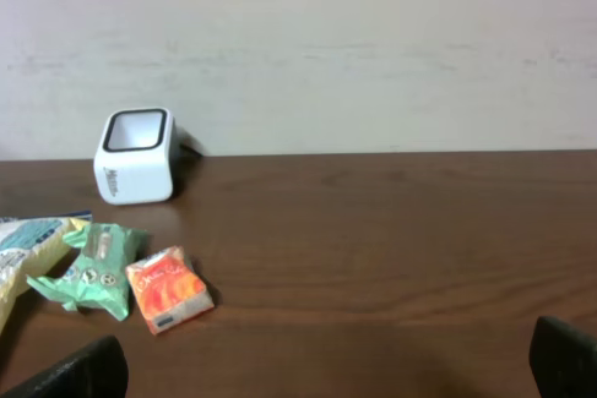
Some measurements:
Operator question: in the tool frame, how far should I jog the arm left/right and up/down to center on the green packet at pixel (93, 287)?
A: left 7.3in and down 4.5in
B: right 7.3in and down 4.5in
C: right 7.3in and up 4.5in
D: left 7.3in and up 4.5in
A

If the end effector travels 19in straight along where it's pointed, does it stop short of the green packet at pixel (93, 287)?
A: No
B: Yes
A

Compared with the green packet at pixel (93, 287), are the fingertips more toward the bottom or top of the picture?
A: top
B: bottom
B

